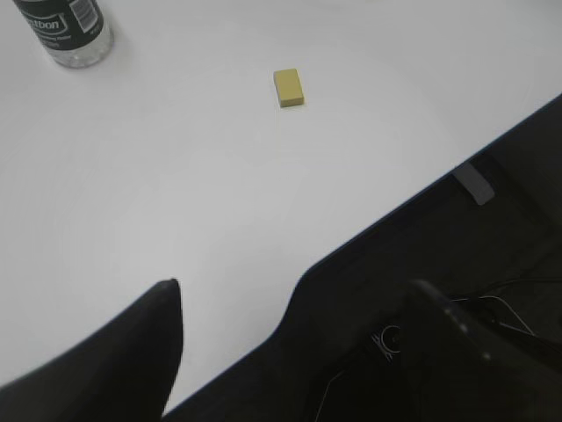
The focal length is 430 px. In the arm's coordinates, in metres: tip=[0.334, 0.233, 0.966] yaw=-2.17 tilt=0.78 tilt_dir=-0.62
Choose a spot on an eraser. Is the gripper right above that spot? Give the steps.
Eraser: pixel (290, 89)
Spot straight below the gripper: (272, 375)
Error right in the image ≈ 0.007 m
Error up in the image ≈ 0.218 m
Image right, in the arm's axes = (cos(yaw), sin(yaw)) = (cos(-2.17), sin(-2.17)) = (-0.564, -0.826)
Image up, in the arm's axes = (-sin(yaw), cos(yaw)) = (0.826, -0.564)
Move = error right * image right + error up * image up = 0.007 * (-0.564, -0.826) + 0.218 * (0.826, -0.564) = (0.176, -0.129) m
New position = tip + move = (0.334, 0.233) + (0.176, -0.129) = (0.510, 0.104) m
Length of the move = sqrt(0.176^2 + (-0.129)^2) = 0.218 m
Lined up (within 0.02 m)? 0.218 >= 0.02, so no
